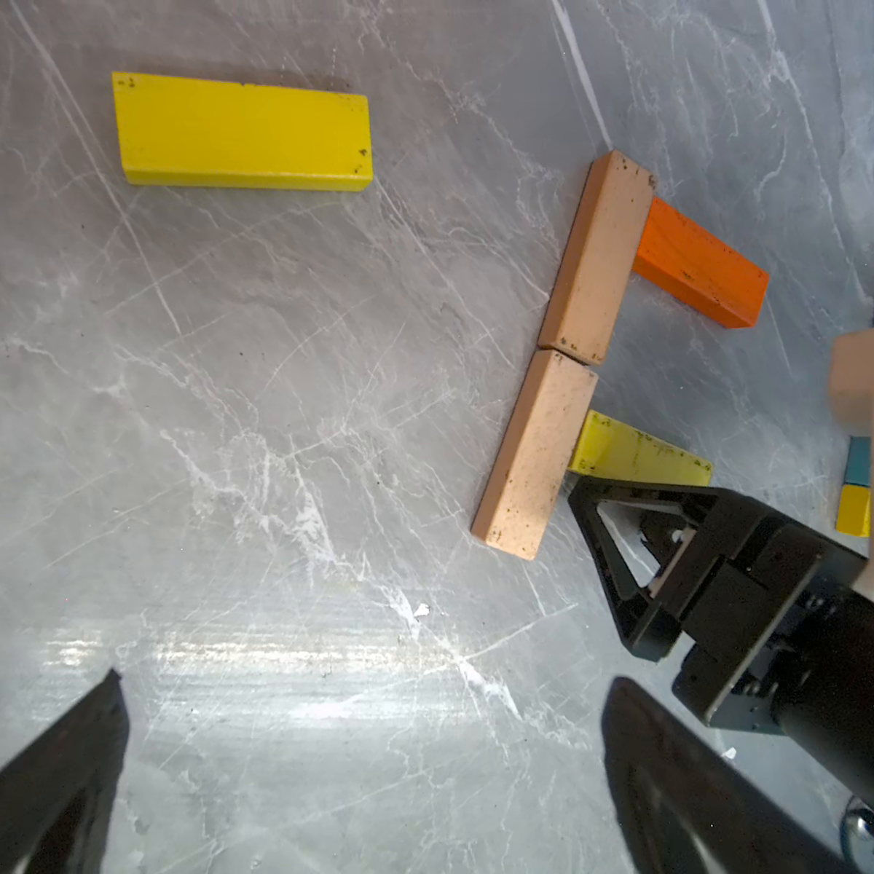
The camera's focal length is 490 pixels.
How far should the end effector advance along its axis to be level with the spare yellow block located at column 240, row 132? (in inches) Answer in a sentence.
That'd be 5.5 inches.
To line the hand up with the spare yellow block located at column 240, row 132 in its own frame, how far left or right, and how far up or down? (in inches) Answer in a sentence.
The gripper should go 1.8 inches to the left and 3.8 inches up.
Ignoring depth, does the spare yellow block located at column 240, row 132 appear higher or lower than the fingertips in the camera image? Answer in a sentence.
In the camera image, the spare yellow block located at column 240, row 132 appears higher than the fingertips.
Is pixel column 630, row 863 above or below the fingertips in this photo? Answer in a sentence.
In the photo, pixel column 630, row 863 is below the fingertips.
